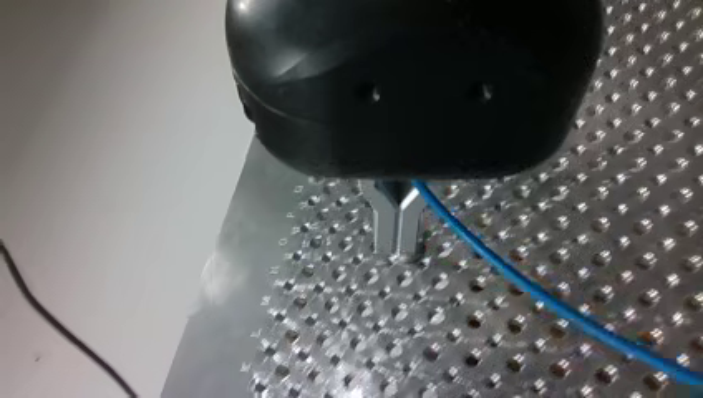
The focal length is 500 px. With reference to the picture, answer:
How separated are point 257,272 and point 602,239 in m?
0.198

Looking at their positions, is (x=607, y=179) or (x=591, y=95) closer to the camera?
(x=607, y=179)

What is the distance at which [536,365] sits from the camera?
243mm

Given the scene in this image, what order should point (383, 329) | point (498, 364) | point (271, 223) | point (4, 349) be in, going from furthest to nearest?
point (4, 349)
point (271, 223)
point (383, 329)
point (498, 364)

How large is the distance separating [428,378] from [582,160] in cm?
15.2

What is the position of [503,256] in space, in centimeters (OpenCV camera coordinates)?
(8.0, 2.5, 27.4)

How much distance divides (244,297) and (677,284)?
0.232m

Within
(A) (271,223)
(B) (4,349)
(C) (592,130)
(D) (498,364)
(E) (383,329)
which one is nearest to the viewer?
(D) (498,364)

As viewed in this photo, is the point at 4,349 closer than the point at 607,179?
No

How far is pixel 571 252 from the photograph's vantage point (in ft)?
0.870

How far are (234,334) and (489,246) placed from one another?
15.6cm

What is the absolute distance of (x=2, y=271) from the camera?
0.869 metres

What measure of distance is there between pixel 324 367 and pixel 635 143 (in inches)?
8.46

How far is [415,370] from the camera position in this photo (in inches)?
10.11

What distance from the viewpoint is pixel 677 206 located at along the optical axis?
0.858 feet

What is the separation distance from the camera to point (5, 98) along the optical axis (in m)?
1.639

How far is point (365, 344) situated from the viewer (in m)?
0.276

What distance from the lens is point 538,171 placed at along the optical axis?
0.296m

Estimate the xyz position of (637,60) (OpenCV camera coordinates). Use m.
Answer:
(0.177, -0.094, 0.317)

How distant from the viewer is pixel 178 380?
0.957ft

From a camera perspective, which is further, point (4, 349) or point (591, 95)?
point (4, 349)

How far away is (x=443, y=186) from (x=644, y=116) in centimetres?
12.2

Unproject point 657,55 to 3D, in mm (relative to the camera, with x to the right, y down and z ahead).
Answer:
(188, -96, 315)
